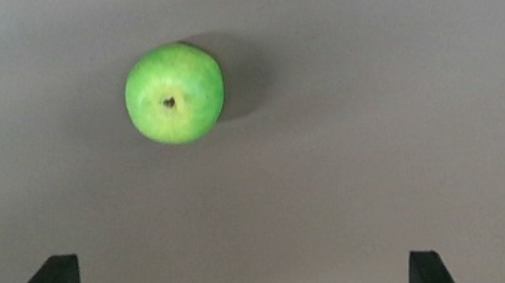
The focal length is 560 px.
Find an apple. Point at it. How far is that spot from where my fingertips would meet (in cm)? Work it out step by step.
Where the fingertips would meet: at (245, 263), depth: about 16.4 cm
Apple: at (173, 87), depth: about 42.9 cm
Forward = object depth - fingertip depth = 42.9 - 16.4 = 26.5 cm
Right of the fingertips: about -7.2 cm
Down from the fingertips: about -3.9 cm
Distance = sqrt(forward^2 + right^2 + down^2) = sqrt(26.5^2 + (-7.2)^2 + (-3.9)^2) = 27.7 cm
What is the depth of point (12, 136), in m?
0.515
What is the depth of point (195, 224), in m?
0.536
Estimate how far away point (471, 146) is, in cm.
50.9
